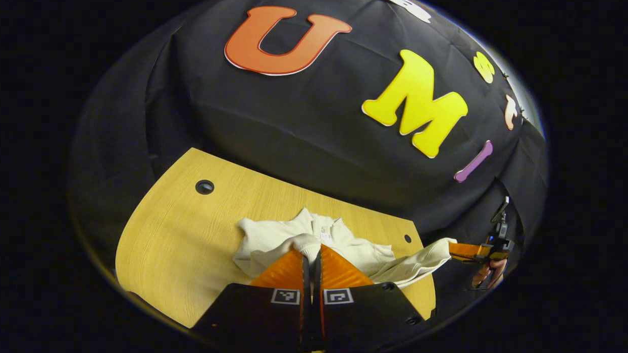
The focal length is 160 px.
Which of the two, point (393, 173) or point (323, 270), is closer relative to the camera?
point (323, 270)

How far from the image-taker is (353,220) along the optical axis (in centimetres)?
54.3

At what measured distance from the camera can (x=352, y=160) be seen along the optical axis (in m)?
0.482

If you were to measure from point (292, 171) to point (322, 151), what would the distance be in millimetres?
126

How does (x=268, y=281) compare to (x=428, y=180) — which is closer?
(x=268, y=281)

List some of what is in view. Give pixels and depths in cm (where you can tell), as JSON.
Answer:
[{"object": "wooden table", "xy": [175, 221]}, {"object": "cream sweatshirt", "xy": [267, 236], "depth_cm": 34.6}]

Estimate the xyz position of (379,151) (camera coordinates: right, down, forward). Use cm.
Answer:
(19.8, -8.7, 45.6)

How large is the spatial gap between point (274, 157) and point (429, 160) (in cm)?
53.7

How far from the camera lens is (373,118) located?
0.389 meters

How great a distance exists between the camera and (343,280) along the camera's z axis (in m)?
0.082

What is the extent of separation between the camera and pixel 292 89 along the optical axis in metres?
0.349

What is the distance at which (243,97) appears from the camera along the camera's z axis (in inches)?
13.84

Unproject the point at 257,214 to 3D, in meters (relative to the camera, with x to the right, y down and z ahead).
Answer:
(-0.150, 0.112, 0.397)

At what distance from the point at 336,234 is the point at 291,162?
11.09 inches

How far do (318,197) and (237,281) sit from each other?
0.397 metres

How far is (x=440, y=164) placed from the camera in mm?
483

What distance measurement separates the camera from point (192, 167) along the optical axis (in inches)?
15.51
